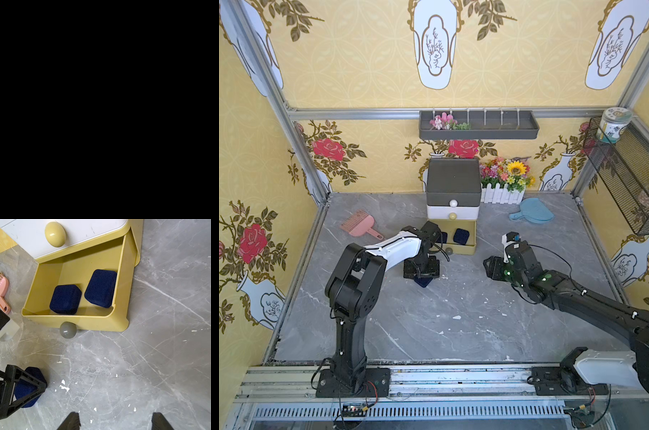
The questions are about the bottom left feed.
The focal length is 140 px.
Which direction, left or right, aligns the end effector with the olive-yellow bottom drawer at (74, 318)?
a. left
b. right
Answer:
a.
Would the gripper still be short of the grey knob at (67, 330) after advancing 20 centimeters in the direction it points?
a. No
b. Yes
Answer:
a.
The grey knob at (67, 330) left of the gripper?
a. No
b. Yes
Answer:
b.
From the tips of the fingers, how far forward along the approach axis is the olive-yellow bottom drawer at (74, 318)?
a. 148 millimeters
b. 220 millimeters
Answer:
a.
